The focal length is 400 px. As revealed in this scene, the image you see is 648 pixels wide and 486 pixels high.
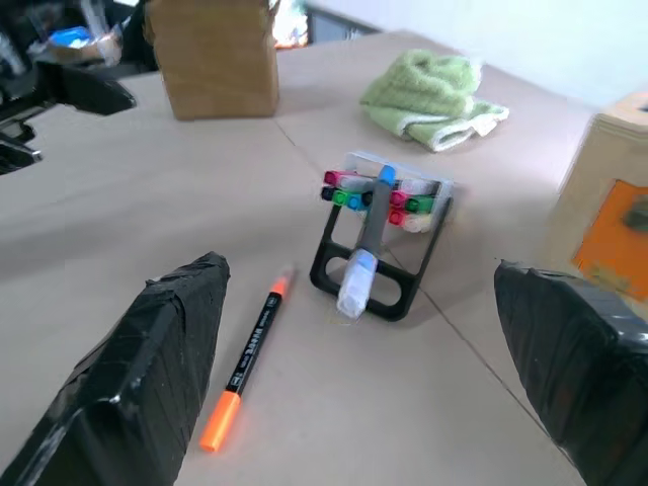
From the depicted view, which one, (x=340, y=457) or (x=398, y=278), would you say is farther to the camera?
(x=398, y=278)

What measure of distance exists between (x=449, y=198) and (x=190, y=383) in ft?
0.748

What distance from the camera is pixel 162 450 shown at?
2.53 inches

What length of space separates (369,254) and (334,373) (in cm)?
10.1

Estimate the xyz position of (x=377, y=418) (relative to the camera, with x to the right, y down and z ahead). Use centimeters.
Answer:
(3.4, 10.3, 23.3)

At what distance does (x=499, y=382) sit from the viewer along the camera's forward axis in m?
0.246

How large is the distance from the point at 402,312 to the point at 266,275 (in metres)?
0.113

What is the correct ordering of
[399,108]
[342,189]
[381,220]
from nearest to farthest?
[381,220] → [342,189] → [399,108]

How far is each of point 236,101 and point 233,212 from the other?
0.214 m

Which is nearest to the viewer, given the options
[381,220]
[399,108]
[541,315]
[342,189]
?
[541,315]

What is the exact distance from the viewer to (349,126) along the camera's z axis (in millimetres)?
507

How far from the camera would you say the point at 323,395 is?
0.246 m

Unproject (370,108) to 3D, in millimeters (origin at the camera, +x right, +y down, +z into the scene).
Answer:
(64, -170, 504)

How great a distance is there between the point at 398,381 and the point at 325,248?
0.104m

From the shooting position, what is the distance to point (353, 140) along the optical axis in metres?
0.481

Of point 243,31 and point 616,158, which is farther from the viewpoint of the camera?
point 243,31

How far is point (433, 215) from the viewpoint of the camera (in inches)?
10.08

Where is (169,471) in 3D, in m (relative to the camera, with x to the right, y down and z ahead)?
(-0.026, 0.039, 0.067)

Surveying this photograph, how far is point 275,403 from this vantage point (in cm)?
24.4

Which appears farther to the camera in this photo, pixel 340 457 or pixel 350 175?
pixel 350 175

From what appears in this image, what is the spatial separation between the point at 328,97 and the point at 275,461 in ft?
1.587

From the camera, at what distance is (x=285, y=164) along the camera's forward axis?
448 mm

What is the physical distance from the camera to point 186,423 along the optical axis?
2.92 inches
